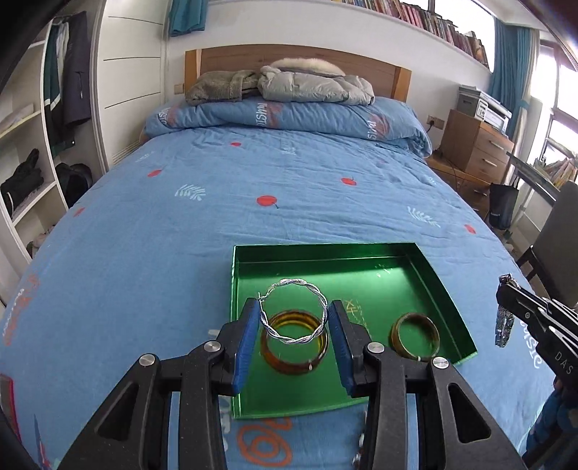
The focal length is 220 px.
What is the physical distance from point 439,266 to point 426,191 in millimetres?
386

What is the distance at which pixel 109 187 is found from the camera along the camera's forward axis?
1.607ft

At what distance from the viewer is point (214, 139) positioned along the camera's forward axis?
783 mm

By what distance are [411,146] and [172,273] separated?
1247mm

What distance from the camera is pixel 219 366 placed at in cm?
6.8

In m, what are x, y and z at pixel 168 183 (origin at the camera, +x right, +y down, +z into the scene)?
(-0.326, -0.164, 0.494)

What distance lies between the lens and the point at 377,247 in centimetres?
34.2

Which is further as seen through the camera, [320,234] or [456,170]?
[456,170]

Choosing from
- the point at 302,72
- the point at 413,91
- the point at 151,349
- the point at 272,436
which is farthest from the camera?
the point at 413,91

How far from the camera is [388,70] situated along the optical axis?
3.488ft

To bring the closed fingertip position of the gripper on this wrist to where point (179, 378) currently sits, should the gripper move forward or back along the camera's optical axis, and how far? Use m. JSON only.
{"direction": "back", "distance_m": 0.071}

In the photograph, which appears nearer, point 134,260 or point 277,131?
point 134,260

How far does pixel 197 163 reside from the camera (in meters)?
0.60

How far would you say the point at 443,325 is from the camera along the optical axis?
0.855 ft

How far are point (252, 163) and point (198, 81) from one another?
75.7 cm

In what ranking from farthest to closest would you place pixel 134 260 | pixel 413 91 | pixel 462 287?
pixel 413 91, pixel 462 287, pixel 134 260

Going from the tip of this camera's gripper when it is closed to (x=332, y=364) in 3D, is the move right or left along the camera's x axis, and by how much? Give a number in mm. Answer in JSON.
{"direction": "right", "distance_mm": 43}

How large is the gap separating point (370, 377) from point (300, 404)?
0.551 ft

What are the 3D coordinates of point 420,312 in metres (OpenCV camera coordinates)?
(0.186, 0.097, 0.280)

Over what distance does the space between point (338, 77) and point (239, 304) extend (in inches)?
48.43

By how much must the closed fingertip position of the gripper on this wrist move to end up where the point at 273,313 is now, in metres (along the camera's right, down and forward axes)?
(-0.025, 0.048, 0.134)

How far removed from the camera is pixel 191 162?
0.60m

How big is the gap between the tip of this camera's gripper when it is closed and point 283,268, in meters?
0.19

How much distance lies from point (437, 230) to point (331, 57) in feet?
4.35

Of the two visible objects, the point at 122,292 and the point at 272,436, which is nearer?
the point at 272,436

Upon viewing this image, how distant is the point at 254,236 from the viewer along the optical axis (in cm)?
36.9

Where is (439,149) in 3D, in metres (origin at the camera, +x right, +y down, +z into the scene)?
(1.230, -0.818, 1.448)
